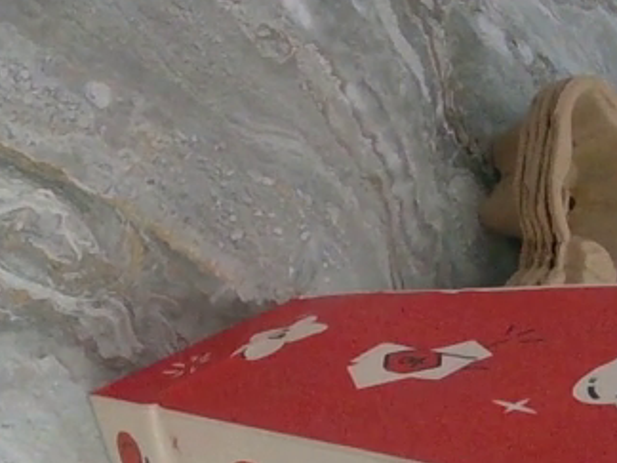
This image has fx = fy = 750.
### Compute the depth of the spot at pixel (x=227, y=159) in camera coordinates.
32.8 centimeters

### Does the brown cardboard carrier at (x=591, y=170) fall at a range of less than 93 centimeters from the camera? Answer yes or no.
yes

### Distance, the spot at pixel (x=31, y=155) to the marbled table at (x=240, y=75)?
10.5 centimeters

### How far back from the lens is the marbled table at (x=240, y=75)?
33.6 centimeters

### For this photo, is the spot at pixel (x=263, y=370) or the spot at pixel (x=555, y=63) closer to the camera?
the spot at pixel (x=263, y=370)

